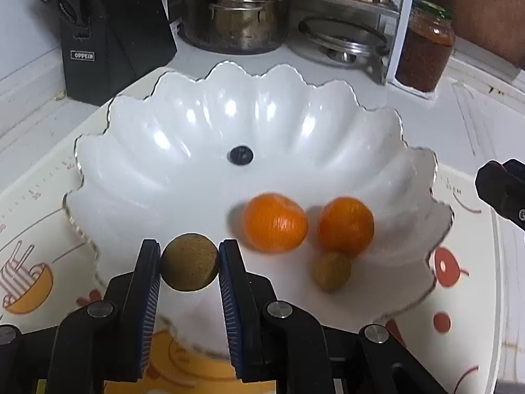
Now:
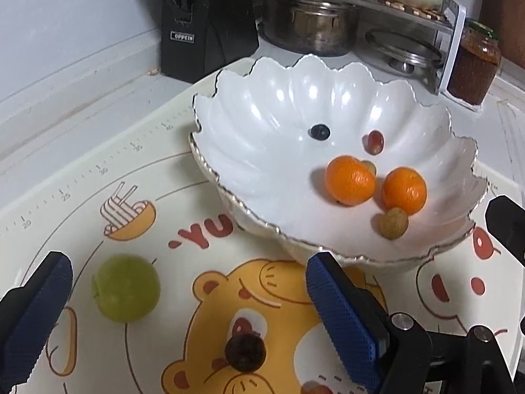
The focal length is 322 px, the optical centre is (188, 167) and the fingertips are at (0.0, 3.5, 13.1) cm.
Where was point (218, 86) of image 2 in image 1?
[111, 118]
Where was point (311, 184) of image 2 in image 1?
[228, 226]
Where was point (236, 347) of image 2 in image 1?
out of view
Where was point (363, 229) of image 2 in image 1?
[295, 280]
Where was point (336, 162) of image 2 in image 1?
[256, 202]
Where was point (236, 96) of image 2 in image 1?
[135, 126]
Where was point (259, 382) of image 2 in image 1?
out of view
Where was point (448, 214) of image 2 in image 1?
[400, 253]
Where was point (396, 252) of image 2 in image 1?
[337, 307]
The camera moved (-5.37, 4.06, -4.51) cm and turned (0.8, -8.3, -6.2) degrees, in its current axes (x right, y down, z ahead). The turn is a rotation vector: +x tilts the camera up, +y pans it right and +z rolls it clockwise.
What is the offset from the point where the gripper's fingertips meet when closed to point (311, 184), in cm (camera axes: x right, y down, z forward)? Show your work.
Same point in image 1: (228, 226)
Lens distortion: small
Corrected for the turn = (228, 226) rotated by (-0.8, 8.3, 6.2) degrees = (270, 239)
Parallax in y = 239 - 184 = 55 px
Pixels from centre = 239 - 167 = 72 px
Depth = (focal length * move down - pixels from centre * move ahead) / parallax = (322 * 4.06 - 72 * (-4.51)) / 55 = (1307.32 - (-324.72)) / 55 = 1632.04 / 55 = 29.7 cm
Right of the camera: about 11.9 cm
Down from the camera: about 1.7 cm
Offset = (right, down, depth) - fingertips = (11.9, 1.7, 29.7) - (0.0, 3.5, 13.1) = (11.9, -1.8, 16.6) cm
Is that point where the fingertips would close? no
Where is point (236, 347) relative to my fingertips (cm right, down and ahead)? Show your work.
Same point in image 1: out of view, so can't triangulate
Estimated depth: about 17.4 cm
Right of the camera: about 2.9 cm
Down from the camera: about 11.0 cm
Offset = (right, down, depth) - fingertips = (2.9, 11.0, 17.4) - (0.0, 3.5, 13.1) = (2.9, 7.5, 4.3) cm
Is that point where the fingertips would close? no
